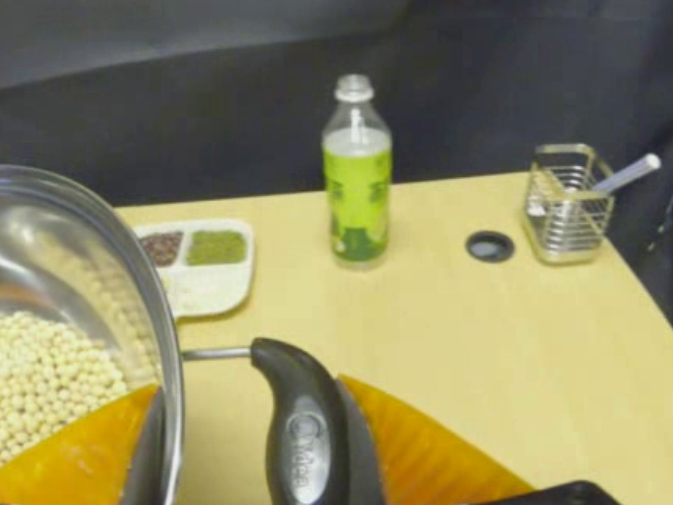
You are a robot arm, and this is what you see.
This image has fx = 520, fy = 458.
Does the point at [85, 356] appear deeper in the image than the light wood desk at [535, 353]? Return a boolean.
false
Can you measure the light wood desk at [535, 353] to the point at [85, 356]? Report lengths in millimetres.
About 362 millimetres apart.
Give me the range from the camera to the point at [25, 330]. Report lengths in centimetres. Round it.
Roughly 21 centimetres from the viewpoint.
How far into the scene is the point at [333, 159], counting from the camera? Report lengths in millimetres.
453 millimetres, roughly.
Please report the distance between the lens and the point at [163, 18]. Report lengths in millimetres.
584 millimetres from the camera.
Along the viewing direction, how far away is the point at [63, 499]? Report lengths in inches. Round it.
It's about 3 inches away.
